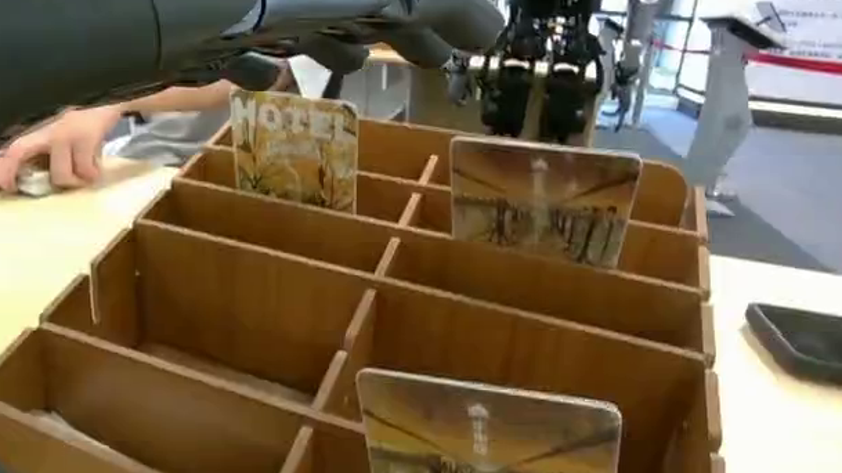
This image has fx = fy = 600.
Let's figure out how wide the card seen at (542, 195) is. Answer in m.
around 0.052m

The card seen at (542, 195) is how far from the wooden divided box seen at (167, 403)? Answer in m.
around 0.126m

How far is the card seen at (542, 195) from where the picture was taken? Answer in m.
around 0.181m

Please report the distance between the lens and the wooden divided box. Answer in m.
around 0.173m

